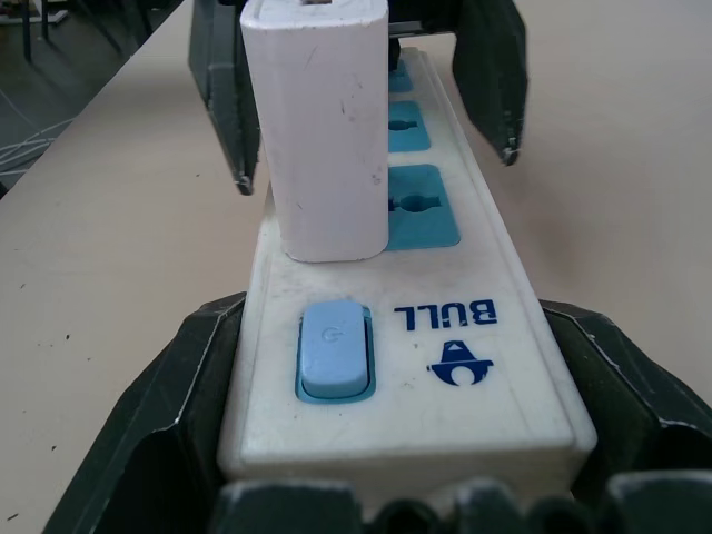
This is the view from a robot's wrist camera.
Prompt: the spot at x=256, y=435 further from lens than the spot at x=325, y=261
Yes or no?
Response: no

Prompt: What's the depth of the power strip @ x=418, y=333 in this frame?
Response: Around 7.8 cm.

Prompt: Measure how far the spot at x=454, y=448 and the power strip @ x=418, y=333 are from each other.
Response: roughly 2.0 cm

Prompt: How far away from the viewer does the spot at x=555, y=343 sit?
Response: Maybe 7.5 cm.

